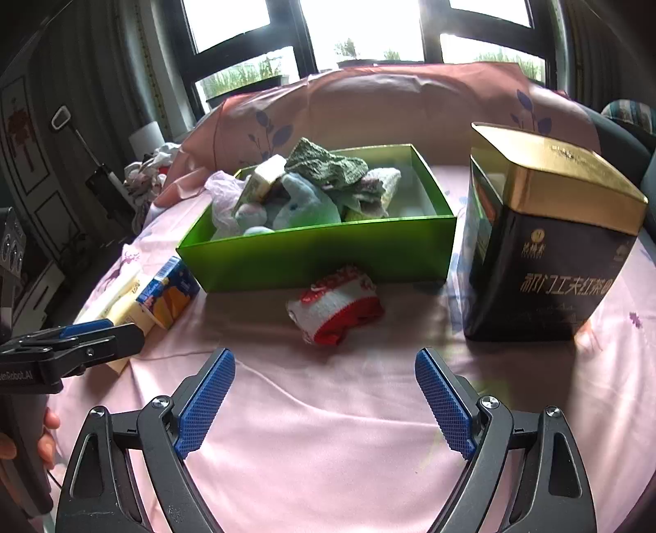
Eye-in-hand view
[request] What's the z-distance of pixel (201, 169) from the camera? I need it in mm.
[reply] approximately 539 mm
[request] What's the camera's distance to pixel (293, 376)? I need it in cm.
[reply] approximately 18.6 cm
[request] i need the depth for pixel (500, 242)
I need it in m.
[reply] approximately 0.116 m
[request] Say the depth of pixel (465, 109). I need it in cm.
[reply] approximately 36.6 cm
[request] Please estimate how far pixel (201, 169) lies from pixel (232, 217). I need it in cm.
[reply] approximately 39.7 cm
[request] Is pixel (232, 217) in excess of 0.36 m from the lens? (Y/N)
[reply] N
